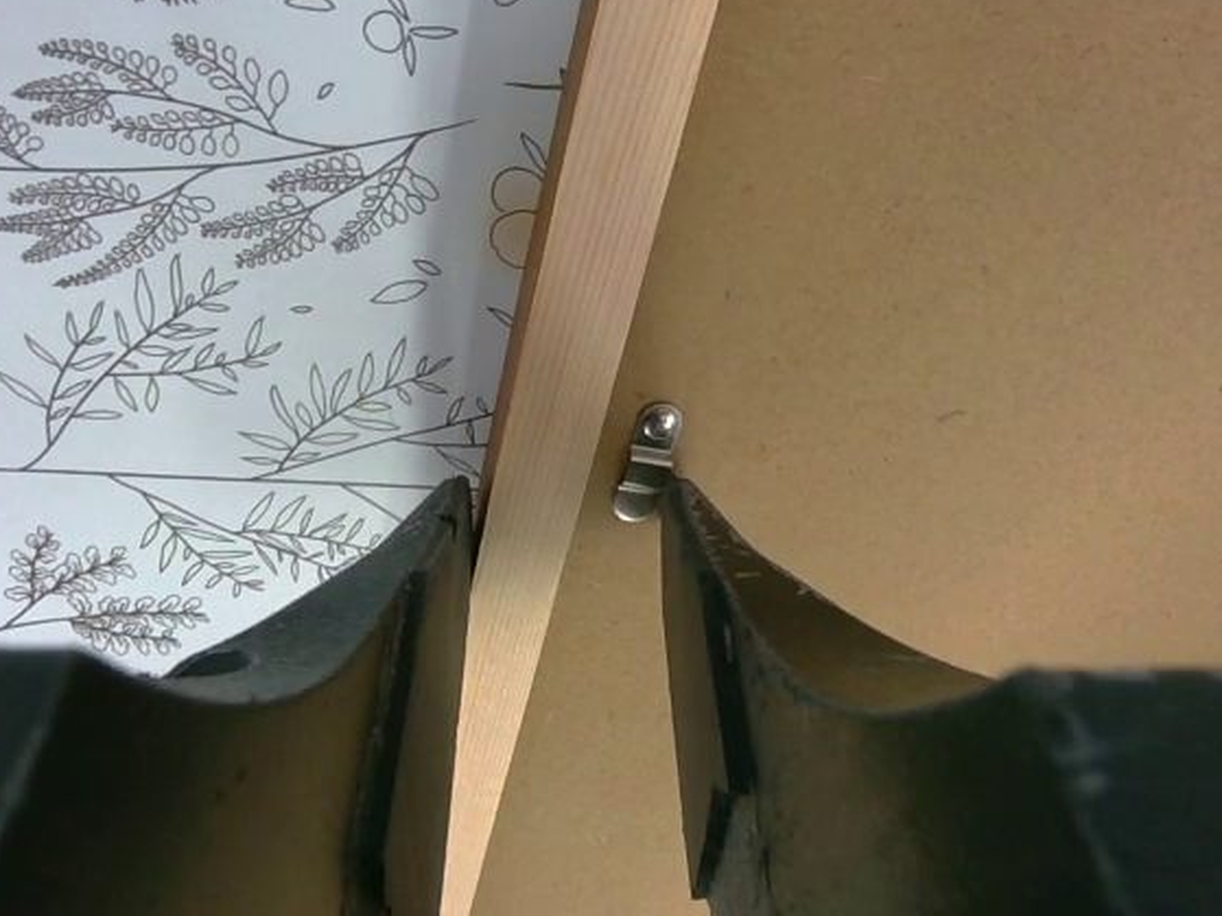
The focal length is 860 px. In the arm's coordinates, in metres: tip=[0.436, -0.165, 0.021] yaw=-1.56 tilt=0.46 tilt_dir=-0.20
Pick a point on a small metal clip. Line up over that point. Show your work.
Small metal clip: at (641, 488)
Where the gripper would land: (567, 506)
Offset right in the image ≈ 0.013 m
Offset up in the image ≈ 0.003 m
Image right, in the arm's axes = (cos(yaw), sin(yaw)) = (cos(-1.56), sin(-1.56)) = (0.011, -1.000)
Image up, in the arm's axes = (-sin(yaw), cos(yaw)) = (1.000, 0.011)
Move = offset right × image right + offset up × image up = 0.013 × (0.011, -1.000) + 0.003 × (1.000, 0.011) = (0.003, -0.013) m
New position = tip + move = (0.436, -0.165) + (0.003, -0.013) = (0.439, -0.178) m
Length of the move = √(0.003² + (-0.013)²) = 0.013 m
Lined up before moving (within 0.02 m)? 0.013 < 0.02, so yes
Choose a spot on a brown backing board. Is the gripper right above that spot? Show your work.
Brown backing board: at (952, 315)
Where the gripper would land: (567, 506)
Offset right in the image ≈ 0.063 m
Offset up in the image ≈ 0.033 m
Image right, in the arm's axes = (cos(yaw), sin(yaw)) = (cos(-1.56), sin(-1.56)) = (0.011, -1.000)
Image up, in the arm's axes = (-sin(yaw), cos(yaw)) = (1.000, 0.011)
Move = offset right × image right + offset up × image up = 0.063 × (0.011, -1.000) + 0.033 × (1.000, 0.011) = (0.034, -0.063) m
New position = tip + move = (0.436, -0.165) + (0.034, -0.063) = (0.470, -0.228) m
Length of the move = √(0.034² + (-0.063)²) = 0.072 m
Lined up (within 0.02 m)? 0.072 ≥ 0.02, so no
